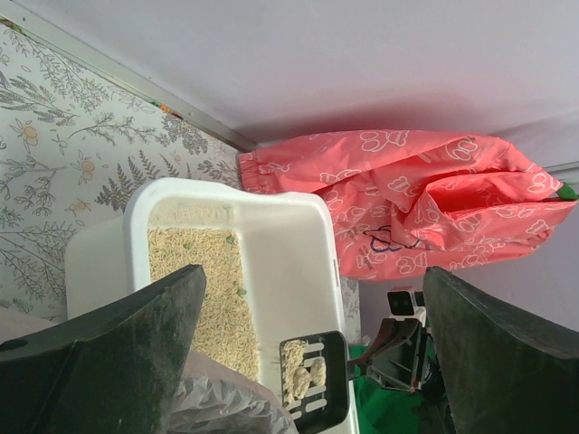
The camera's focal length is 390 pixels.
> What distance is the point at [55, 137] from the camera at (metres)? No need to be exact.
0.40 m
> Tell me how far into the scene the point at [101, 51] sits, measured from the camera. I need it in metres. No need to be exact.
0.46 m
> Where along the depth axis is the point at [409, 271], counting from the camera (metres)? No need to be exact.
0.83 m
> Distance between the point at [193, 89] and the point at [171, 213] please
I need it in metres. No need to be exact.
0.19 m
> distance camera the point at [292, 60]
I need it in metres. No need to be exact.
0.47 m
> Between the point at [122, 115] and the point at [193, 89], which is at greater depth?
The point at [193, 89]
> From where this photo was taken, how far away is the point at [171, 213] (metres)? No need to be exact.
0.46 m
